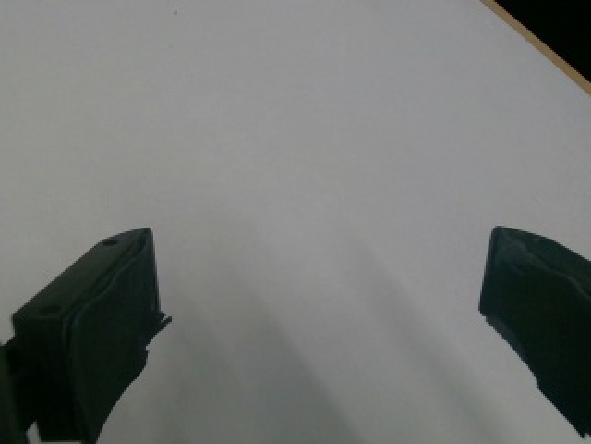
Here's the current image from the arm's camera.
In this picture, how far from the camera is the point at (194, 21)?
20.9 cm
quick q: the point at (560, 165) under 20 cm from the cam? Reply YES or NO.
NO
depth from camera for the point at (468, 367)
15.3 cm
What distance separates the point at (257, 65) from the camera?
20.7 cm
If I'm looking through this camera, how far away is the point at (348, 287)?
15.3 cm
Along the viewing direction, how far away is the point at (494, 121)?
26.2 cm
